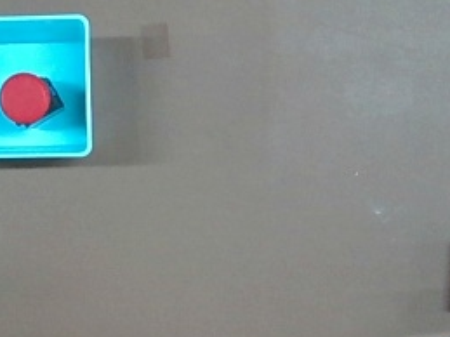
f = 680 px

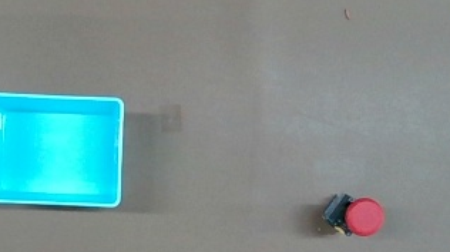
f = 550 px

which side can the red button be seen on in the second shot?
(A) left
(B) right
(B)

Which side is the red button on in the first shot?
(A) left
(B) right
(A)

